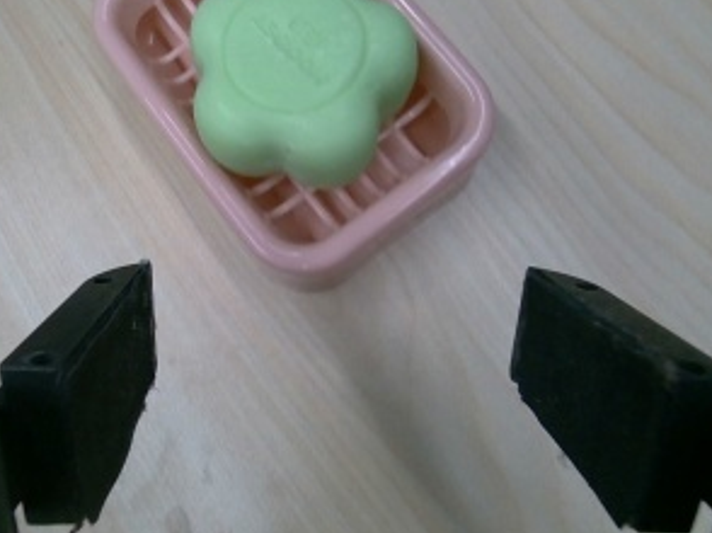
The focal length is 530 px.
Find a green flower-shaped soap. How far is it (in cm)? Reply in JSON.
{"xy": [303, 69], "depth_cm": 13.7}
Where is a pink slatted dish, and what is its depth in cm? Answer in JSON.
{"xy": [449, 158], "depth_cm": 15.1}
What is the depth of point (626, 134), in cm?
17.7
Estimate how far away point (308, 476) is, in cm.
17.0
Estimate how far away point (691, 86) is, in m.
0.177
